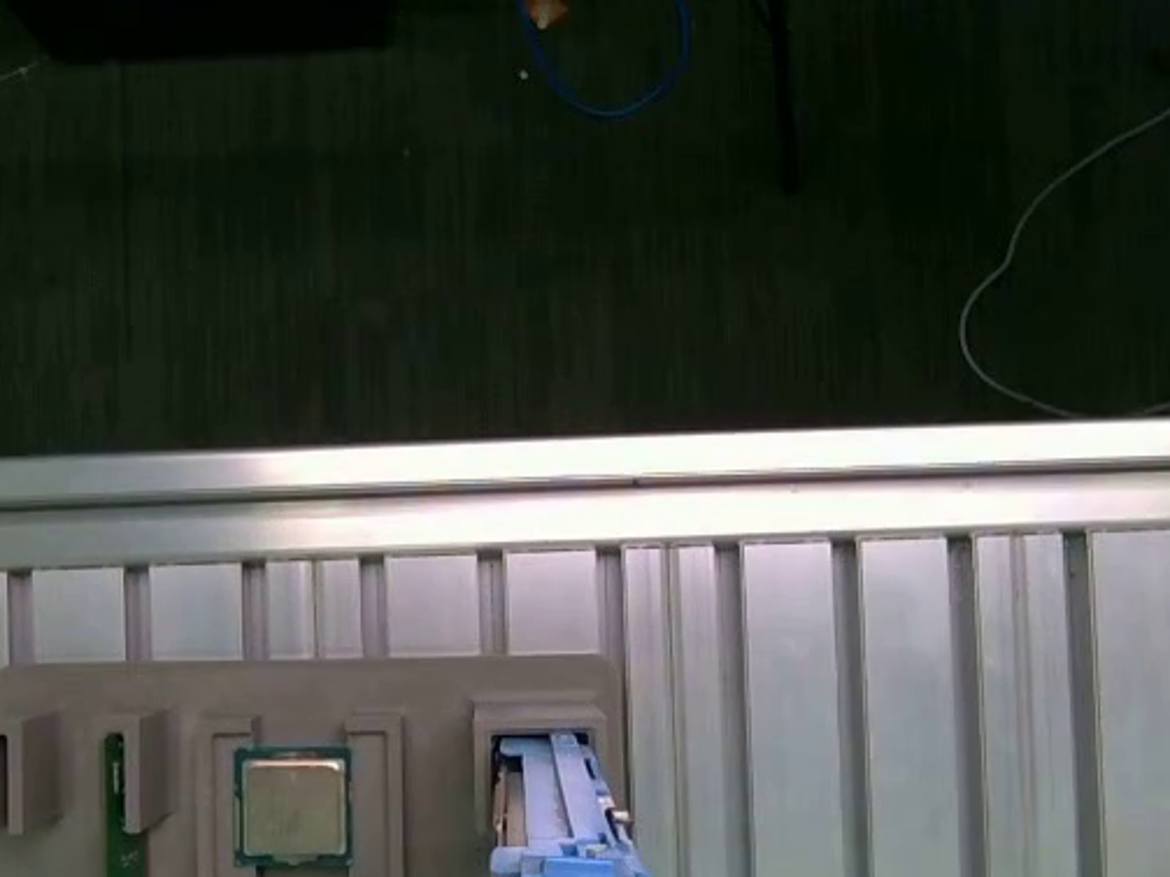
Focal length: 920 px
(1) Find the true width of the square chip near (291, 794). (Unit: centimetres)
Solution: 3.5 centimetres.
